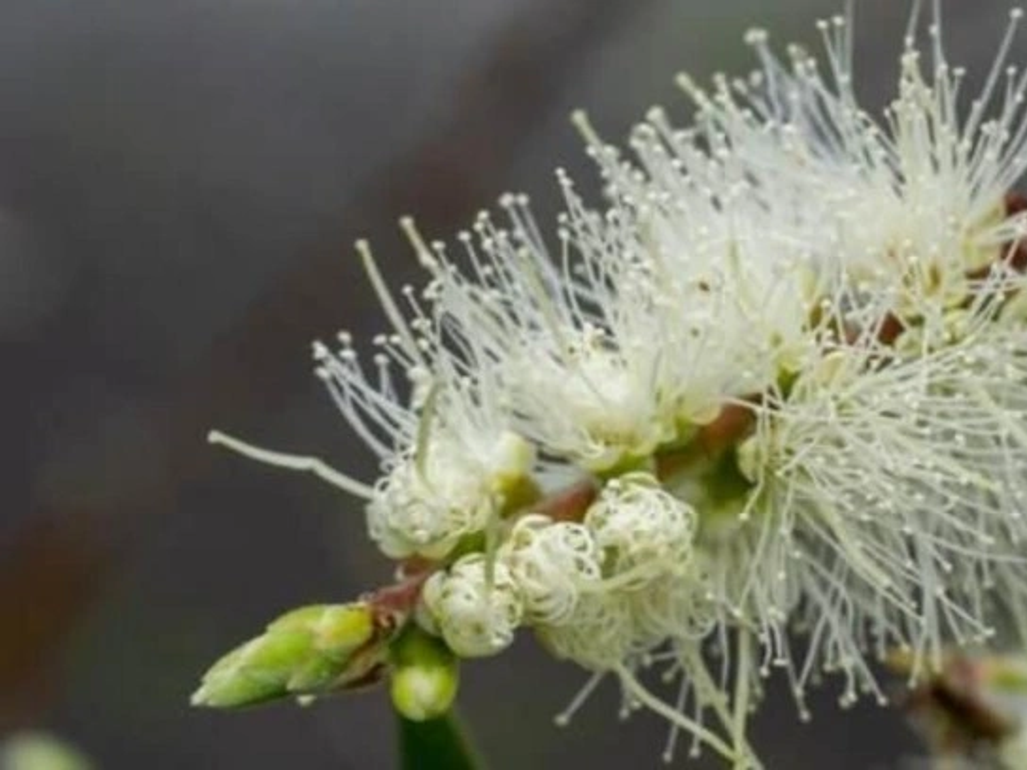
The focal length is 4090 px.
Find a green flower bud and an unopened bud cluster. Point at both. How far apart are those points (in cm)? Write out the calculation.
Green flower bud: pixel (293, 657), depth: about 19.2 cm
Unopened bud cluster: pixel (578, 580), depth: about 20.1 cm
Offset across the image: about 1.4 cm
Depth offset = 20.1 - 19.2 = 0.9 cm
Total distance = sqrt(offset across the image^2 + depth offset^2) = sqrt(1.4^2 + 0.9^2) = 1.7 cm
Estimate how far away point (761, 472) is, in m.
0.21
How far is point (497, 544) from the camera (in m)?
0.20
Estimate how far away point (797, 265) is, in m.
0.21
